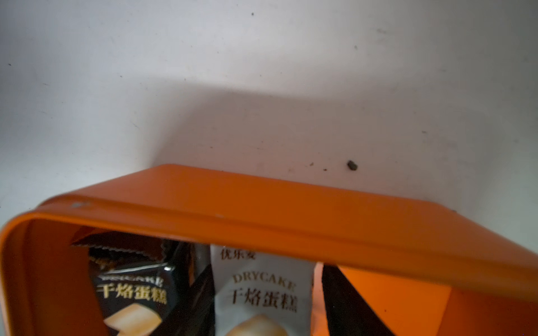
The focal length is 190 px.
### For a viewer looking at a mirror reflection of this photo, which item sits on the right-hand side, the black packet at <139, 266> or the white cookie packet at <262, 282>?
The black packet

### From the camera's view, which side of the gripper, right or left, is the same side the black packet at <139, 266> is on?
Left

